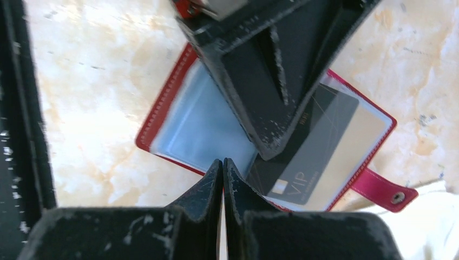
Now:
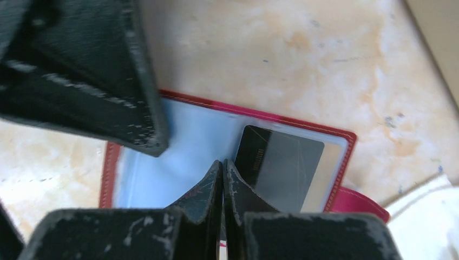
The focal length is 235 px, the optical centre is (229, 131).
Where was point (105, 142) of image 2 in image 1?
[179, 48]
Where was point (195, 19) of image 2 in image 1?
out of view
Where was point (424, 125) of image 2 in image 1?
[444, 132]
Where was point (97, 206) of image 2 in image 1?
[146, 112]
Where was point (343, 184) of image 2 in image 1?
[368, 165]
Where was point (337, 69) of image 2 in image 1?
[403, 57]
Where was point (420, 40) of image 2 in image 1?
out of view
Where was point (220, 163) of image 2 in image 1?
on the gripper
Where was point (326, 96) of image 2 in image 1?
[386, 78]
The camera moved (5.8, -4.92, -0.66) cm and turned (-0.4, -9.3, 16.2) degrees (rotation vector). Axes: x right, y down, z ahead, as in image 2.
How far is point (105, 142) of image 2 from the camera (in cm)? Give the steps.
Same point in image 1: (179, 48)
Lens distortion: small
With the camera's turn undone = (179, 48) rotated by (0.4, 9.3, -16.2) degrees = (197, 60)
Parallax in x = 197 - 105 = 92 px
Pixels from centre = 197 - 229 = -32 px
Depth = (focal length * move right - pixels from centre * move ahead) / parallax = (235 * 5.8 - (-32) * (-0.66)) / 92 = (1363 - 21.12) / 92 = 1341.88 / 92 = 14.6 cm
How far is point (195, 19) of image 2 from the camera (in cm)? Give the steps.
Same point in image 1: out of view, so can't triangulate
Depth: about 13.2 cm
